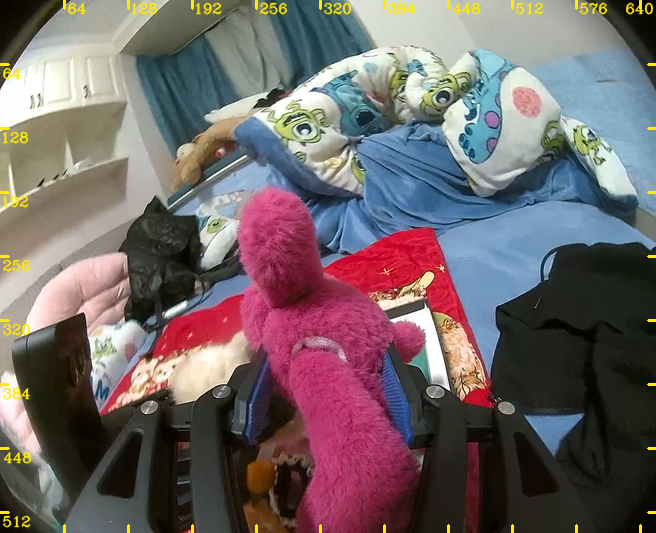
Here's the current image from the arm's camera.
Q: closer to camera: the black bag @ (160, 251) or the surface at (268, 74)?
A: The black bag @ (160, 251).
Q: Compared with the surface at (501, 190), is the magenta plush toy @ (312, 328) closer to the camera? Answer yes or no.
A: Yes.
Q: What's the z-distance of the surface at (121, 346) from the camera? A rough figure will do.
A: 68cm.
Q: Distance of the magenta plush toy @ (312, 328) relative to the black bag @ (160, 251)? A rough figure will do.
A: 127cm.
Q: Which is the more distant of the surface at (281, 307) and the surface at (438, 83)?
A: The surface at (438, 83).
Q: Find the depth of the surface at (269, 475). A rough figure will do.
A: 19cm.
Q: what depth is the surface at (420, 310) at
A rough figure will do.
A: 31cm.
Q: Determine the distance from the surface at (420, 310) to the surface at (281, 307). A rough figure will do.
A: 26cm.
